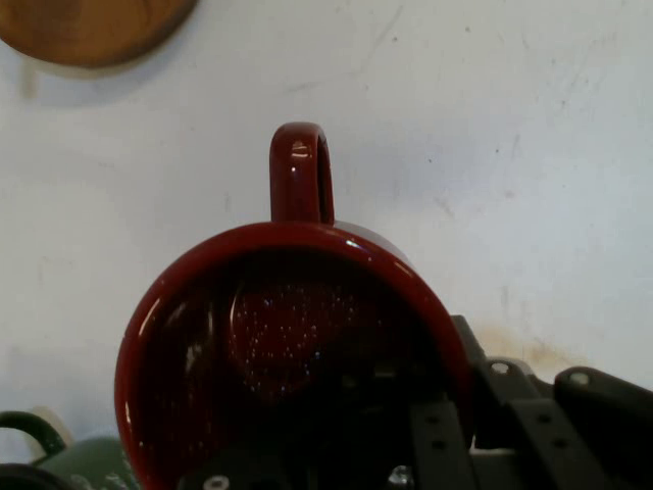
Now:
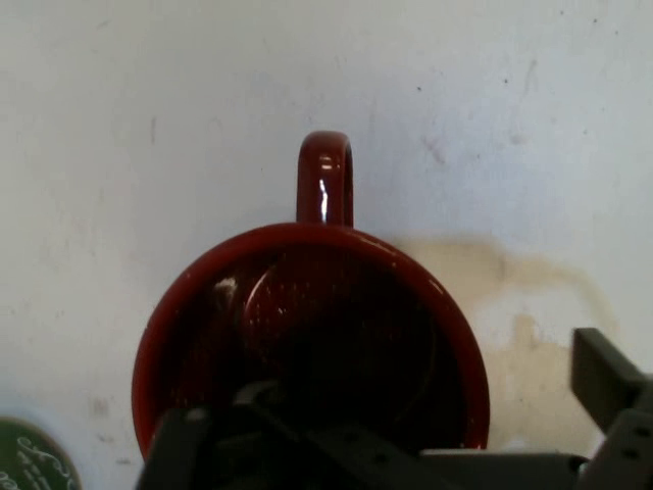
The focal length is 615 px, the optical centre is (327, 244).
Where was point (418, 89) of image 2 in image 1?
[429, 161]
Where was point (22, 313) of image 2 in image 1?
hidden
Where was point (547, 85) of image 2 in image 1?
[530, 153]
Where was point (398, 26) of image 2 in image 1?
[411, 115]
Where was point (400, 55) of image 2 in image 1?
[414, 137]
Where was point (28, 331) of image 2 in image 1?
hidden
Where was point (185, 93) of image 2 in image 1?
[251, 174]
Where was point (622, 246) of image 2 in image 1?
[602, 276]
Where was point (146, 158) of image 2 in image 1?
[222, 224]
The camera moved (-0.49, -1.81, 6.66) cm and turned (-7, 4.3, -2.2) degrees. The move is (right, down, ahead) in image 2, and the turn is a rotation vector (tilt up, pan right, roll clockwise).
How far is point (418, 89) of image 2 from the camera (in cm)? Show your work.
In image 1: (429, 161)
Lens distortion: small
With the camera's turn undone = (429, 161) rotated by (7, -4.3, 2.2) degrees = (388, 87)
Parallax in x = 388 - 418 = -30 px
Pixels from centre = 388 - 327 = 61 px
Depth = (focal length * move right - pixels from centre * move ahead) / parallax = (615 * (-0.49) - 61 * 6.66) / (-30) = (-301.35 - 406.26) / (-30) = -707.61 / (-30) = 23.6 cm
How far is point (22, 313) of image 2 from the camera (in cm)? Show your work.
In image 1: hidden, so can't triangulate
Depth ≈ 27.2 cm
